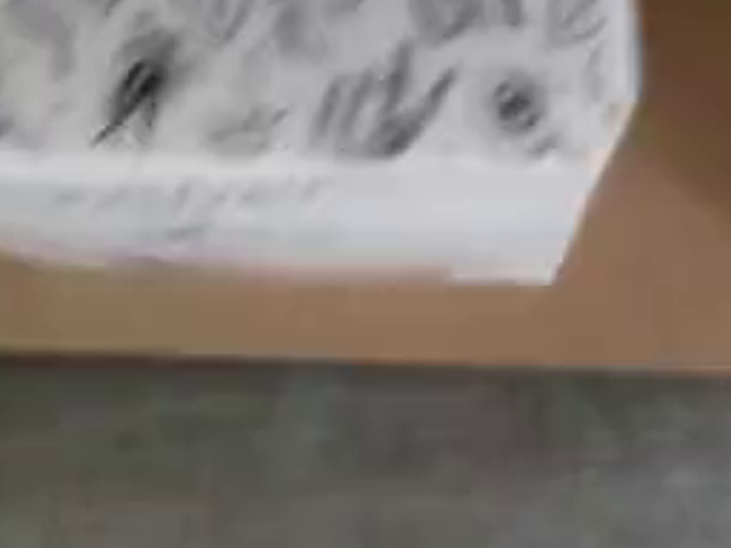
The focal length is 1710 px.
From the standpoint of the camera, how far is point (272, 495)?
471mm

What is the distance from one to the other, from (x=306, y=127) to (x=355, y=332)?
0.185 metres

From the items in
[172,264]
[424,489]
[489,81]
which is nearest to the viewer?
[489,81]

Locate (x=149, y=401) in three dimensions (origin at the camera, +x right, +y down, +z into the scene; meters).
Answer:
(-0.058, 0.034, 0.476)

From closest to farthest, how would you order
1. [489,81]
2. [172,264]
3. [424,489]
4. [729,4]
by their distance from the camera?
[489,81], [172,264], [729,4], [424,489]

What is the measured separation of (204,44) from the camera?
223mm

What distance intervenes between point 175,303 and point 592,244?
9.8 centimetres

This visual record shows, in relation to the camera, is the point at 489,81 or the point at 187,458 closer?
the point at 489,81

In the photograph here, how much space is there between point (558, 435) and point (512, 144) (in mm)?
256

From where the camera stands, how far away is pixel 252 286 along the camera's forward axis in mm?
402

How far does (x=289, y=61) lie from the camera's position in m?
0.222

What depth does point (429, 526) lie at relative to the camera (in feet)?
1.532

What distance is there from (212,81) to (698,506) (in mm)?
277

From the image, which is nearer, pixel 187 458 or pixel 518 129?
pixel 518 129

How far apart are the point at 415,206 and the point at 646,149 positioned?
6.12 inches

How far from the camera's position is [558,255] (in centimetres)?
33.8

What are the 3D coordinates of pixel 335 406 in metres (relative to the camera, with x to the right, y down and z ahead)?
(-0.008, 0.036, 0.472)

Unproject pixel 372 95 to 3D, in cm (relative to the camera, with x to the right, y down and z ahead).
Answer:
(0.1, -2.3, 22.2)

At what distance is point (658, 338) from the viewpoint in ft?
1.309

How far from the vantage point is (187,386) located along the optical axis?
475mm

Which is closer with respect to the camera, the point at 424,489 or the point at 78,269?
the point at 78,269

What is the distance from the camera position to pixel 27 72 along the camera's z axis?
22.6cm
